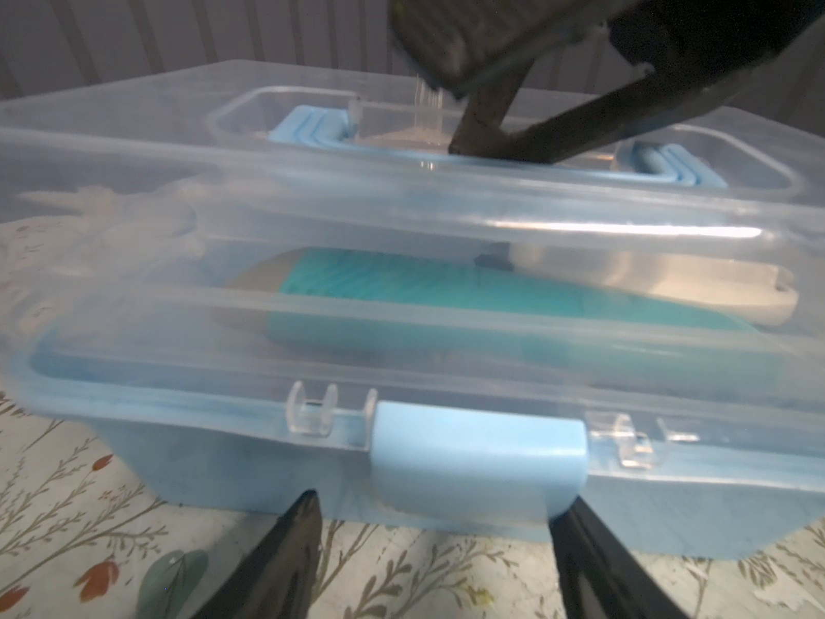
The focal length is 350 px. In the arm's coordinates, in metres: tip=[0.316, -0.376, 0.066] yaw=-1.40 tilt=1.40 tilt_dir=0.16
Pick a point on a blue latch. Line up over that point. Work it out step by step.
Blue latch: pixel (475, 460)
Spot straight below the gripper: (433, 511)
Error right in the image ≈ 0.009 m
Error up in the image ≈ -0.003 m
Image right, in the arm's axes = (cos(yaw), sin(yaw)) = (cos(-1.40), sin(-1.40)) = (0.170, -0.985)
Image up, in the arm's axes = (-sin(yaw), cos(yaw)) = (0.985, 0.170)
Move = error right * image right + error up * image up = 0.009 * (0.170, -0.985) + (-0.003) * (0.985, 0.170) = (-0.001, -0.009) m
Goal = tip + move = (0.316, -0.376) + (-0.001, -0.009) = (0.315, -0.385) m
Length of the move = sqrt((-0.001)^2 + (-0.009)^2) = 0.009 m
Lined up already (within 0.02 m)? 0.009 < 0.02, so yes
